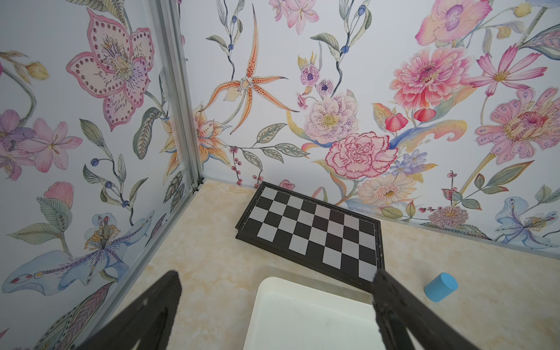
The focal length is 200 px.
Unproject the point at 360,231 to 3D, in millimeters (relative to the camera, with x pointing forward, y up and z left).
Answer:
(456, -132, -193)

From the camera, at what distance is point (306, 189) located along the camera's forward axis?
571 mm

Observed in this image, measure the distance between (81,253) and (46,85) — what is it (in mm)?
239

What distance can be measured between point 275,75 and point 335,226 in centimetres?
34.1

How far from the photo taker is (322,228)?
0.45 meters

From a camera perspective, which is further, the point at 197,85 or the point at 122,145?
the point at 197,85

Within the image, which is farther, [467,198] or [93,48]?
[467,198]

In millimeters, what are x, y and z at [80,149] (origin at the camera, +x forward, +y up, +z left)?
(283, 29, 286)

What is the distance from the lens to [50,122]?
0.798ft

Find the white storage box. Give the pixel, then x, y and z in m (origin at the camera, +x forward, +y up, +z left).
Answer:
(308, 318), at (0.344, -0.243, -0.054)

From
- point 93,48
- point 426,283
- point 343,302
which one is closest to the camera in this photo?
point 93,48

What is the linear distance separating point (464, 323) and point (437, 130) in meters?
0.35

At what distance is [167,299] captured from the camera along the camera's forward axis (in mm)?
85

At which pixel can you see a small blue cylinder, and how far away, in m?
(440, 286), 0.372 m

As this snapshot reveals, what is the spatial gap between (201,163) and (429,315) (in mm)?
592

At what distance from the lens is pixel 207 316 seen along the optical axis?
1.091 ft

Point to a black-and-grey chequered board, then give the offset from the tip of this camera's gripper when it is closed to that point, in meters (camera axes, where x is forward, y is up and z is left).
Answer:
(312, 233), offset (0.340, -0.080, -0.078)

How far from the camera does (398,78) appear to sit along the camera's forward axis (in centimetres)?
37.5

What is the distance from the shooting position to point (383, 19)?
33.2cm

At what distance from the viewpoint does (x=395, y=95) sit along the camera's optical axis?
392mm
